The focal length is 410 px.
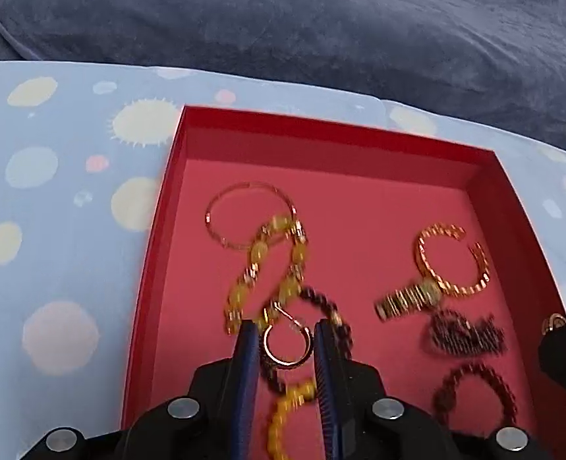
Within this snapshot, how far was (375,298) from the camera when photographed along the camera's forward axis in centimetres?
24.7

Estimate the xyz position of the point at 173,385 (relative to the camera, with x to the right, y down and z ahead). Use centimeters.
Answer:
(-5.6, 8.0, 19.4)

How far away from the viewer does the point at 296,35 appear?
2.304ft

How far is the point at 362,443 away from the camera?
72 millimetres

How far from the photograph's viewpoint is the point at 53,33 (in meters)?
0.66

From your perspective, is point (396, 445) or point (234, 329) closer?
point (396, 445)

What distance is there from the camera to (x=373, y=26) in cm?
70.0

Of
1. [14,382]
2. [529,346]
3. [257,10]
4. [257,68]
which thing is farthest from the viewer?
[257,68]

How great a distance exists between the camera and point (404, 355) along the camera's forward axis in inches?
8.89

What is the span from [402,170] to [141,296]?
0.22 meters

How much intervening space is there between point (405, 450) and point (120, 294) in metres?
0.20

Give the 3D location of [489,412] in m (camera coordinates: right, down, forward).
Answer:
(0.126, 0.112, 0.207)

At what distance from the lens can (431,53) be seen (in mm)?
723

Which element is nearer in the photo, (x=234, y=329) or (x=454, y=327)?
(x=234, y=329)

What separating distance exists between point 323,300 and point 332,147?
114mm

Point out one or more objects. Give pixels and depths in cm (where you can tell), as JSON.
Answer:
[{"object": "orange bead bracelet", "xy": [288, 440]}, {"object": "gold chain cuff", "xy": [456, 259]}, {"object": "yellow bead strand", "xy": [261, 269]}, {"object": "small gold hoop earring", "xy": [286, 346]}, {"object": "thin gold bangle", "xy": [248, 214]}, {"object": "red tray", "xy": [153, 259], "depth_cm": 19.4}]

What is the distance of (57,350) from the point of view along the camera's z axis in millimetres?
192

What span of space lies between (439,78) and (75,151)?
71.8 cm
